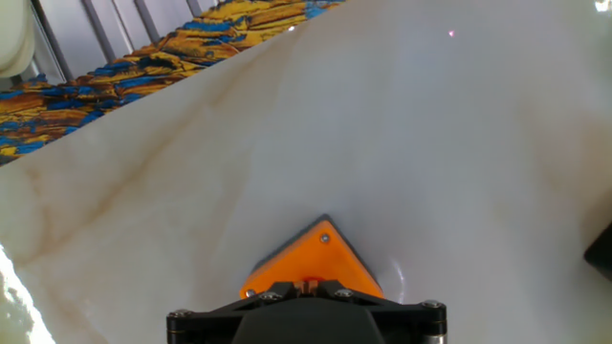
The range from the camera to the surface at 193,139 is 36.0 cm.
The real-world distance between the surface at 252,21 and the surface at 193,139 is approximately 10.8 cm.
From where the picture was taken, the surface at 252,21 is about 35.3 cm away.
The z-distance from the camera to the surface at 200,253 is 36.6 cm.
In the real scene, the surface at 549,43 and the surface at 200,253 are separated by 33.3 cm, point to point.
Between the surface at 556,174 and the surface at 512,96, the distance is 7.3 cm.
